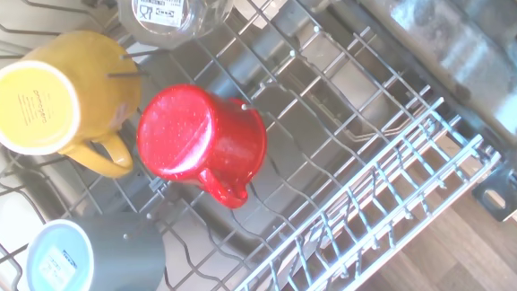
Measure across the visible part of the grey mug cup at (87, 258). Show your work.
True size ≈ 11.6 cm
Edges: (27, 258), (165, 258)
Size in pixels = 165 − 27 = 138 px
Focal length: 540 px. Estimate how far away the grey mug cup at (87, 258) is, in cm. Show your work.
Distance = focal length × true size ÷ size in pixels = 540 × 11.6 ÷ 138 = 45.4 cm
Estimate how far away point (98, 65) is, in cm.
47.1
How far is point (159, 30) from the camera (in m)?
0.40
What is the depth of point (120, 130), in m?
0.54
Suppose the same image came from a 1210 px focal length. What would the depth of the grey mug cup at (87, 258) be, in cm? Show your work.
Distance = focal length × true size ÷ size in pixels = 1210 × 11.6 ÷ 138 = 101.7 cm
